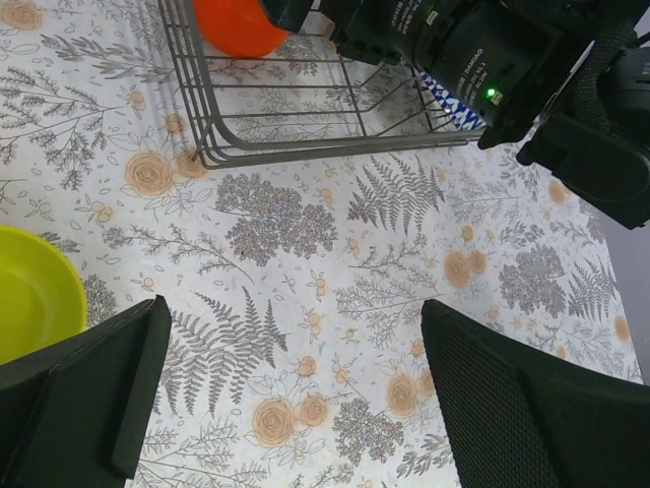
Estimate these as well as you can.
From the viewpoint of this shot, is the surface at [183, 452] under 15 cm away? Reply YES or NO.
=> NO
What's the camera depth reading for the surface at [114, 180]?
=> The depth is 34.8 cm.
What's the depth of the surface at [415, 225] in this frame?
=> Close to 52.2 cm.
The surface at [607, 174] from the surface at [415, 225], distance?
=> 30.6 cm or so.
